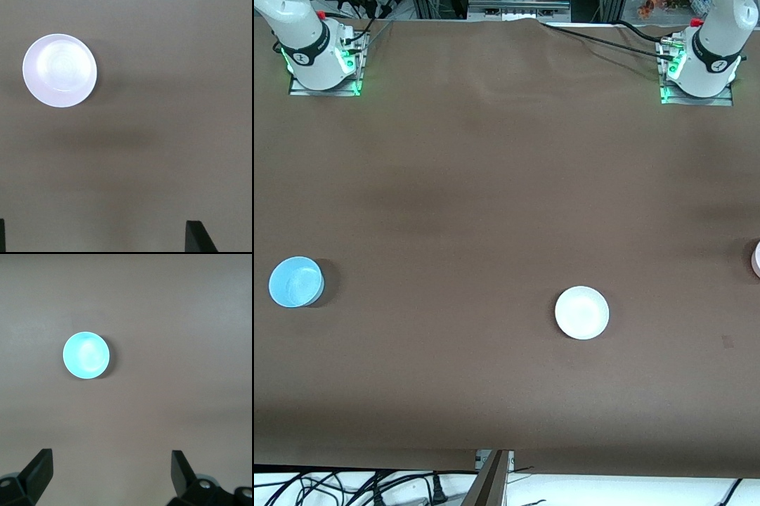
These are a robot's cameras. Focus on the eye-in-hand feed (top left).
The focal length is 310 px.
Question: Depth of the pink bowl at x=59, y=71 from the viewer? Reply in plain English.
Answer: About 53.3 cm.

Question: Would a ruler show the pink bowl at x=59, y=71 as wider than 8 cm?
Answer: yes

